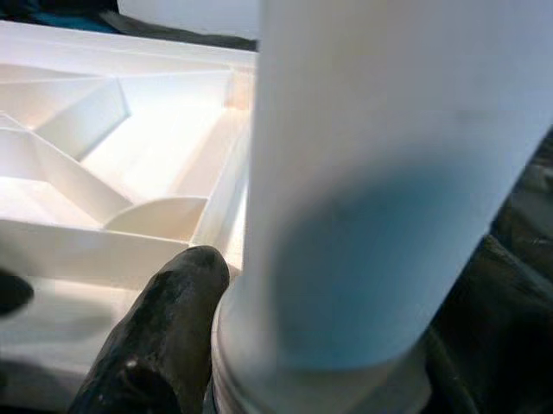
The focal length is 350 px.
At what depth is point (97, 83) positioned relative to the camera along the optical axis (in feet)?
0.810

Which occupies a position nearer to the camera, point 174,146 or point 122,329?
point 122,329

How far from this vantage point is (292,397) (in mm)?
60

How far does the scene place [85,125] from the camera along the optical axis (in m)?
0.227

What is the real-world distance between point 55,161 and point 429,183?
0.624ft

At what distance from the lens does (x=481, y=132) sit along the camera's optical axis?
58 mm

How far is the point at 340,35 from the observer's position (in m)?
0.053

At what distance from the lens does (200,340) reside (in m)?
0.065

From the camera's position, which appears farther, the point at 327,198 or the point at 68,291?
the point at 68,291

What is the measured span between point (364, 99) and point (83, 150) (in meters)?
0.211

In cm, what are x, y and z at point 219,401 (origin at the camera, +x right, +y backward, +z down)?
(-1.0, -6.4, 3.7)

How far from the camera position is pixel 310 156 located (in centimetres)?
6.1

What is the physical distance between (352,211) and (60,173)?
18.0 cm

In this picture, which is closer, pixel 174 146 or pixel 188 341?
pixel 188 341

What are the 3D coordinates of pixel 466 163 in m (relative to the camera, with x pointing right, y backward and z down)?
(0.033, -0.060, -0.007)

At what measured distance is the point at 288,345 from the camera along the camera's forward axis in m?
0.062

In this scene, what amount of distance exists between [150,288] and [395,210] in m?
0.049

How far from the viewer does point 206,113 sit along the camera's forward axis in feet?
0.932

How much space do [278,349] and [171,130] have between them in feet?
0.742

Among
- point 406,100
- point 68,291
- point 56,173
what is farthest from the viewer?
point 56,173

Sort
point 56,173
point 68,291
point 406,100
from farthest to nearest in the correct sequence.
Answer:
point 56,173 → point 68,291 → point 406,100

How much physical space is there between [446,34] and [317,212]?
1.30 inches

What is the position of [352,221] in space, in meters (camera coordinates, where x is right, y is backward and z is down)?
(0.013, -0.061, 0.003)
